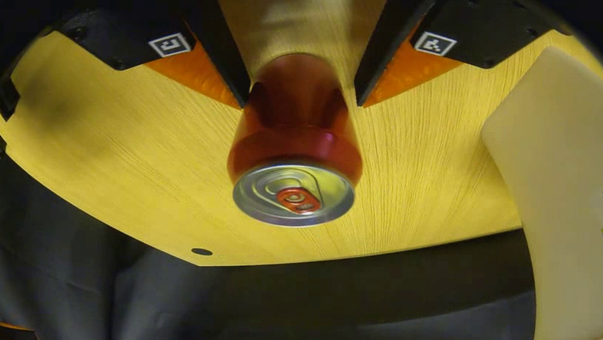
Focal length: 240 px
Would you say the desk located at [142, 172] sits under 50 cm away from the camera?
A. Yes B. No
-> A
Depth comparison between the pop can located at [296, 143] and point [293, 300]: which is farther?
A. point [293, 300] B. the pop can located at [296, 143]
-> A
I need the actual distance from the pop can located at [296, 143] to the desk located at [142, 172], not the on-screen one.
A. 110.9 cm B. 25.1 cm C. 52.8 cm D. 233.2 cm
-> B
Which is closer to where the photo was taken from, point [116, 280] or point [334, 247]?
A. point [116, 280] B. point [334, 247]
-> B
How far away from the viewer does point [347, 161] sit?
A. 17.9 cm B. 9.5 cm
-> B
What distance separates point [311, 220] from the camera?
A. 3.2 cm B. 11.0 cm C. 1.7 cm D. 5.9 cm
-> B
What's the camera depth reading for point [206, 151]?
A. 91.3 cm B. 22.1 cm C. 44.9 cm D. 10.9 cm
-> B
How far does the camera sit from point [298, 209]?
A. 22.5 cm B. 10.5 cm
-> B
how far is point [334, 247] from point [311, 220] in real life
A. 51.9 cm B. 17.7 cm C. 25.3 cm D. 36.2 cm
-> D
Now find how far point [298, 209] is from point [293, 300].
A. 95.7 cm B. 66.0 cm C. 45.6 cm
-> C
